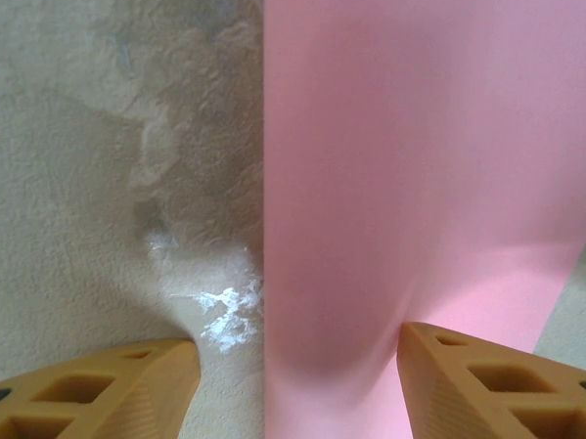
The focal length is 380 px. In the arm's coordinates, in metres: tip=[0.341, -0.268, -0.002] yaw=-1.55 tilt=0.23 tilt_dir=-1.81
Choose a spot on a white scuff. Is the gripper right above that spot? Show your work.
White scuff: pixel (231, 332)
Spot straight below the gripper: (287, 340)
Error right in the picture ≈ -0.014 m
Error up in the picture ≈ 0.005 m
Picture right, in the arm's axes = (cos(yaw), sin(yaw)) = (cos(-1.55), sin(-1.55)) = (0.021, -1.000)
Picture up, in the arm's axes = (-sin(yaw), cos(yaw)) = (1.000, 0.021)
Move = error right × picture right + error up × picture up = -0.014 × (0.021, -1.000) + 0.005 × (1.000, 0.021) = (0.005, 0.014) m
New position = tip + move = (0.341, -0.268) + (0.005, 0.014) = (0.346, -0.254) m
Length of the move = √(0.005² + 0.014²) = 0.015 m
Lined up (within 0.02 m)? 0.015 < 0.02, so yes
